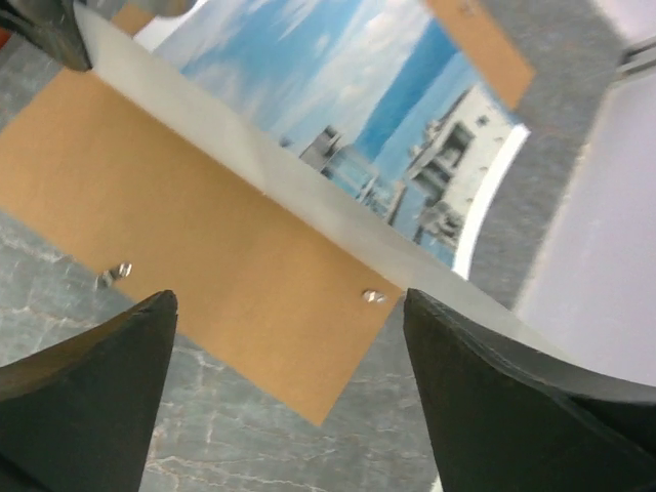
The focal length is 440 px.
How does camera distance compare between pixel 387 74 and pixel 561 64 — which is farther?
pixel 561 64

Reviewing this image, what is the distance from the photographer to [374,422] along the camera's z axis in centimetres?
37.3

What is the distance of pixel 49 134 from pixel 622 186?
53.7 centimetres

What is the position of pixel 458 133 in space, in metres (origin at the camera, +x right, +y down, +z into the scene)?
(0.121, -0.104, 0.423)

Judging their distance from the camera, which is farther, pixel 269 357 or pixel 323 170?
pixel 323 170

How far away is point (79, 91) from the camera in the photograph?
0.28m

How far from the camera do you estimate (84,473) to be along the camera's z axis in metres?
0.08

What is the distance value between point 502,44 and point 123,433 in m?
0.48

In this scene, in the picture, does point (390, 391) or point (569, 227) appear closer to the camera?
point (390, 391)

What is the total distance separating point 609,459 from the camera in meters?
0.06

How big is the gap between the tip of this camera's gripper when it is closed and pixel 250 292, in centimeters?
18.6

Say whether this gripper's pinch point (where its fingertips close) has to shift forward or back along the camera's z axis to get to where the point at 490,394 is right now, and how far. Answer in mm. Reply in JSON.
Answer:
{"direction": "back", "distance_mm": 61}

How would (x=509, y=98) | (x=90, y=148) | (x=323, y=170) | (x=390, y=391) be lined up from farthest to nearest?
(x=509, y=98), (x=390, y=391), (x=323, y=170), (x=90, y=148)

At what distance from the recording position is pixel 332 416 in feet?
1.17

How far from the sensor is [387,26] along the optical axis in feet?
1.28

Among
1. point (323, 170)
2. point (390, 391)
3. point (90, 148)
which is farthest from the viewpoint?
point (390, 391)

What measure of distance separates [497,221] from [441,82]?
0.467 ft

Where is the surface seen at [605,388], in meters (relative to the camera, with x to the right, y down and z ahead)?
(0.042, 0.022, 0.070)

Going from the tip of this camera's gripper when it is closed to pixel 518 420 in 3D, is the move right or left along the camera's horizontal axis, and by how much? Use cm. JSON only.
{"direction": "right", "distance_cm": 4.6}

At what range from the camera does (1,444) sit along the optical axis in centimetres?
5.8

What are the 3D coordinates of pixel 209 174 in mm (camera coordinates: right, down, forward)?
(-87, -52, 318)

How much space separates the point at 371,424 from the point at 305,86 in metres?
0.28

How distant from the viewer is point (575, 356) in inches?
16.85

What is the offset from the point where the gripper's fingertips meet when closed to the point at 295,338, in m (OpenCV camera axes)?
(-0.012, 0.054, 0.194)

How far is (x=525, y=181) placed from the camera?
1.506 feet

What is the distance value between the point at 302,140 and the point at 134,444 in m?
0.28

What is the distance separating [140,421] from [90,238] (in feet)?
0.68
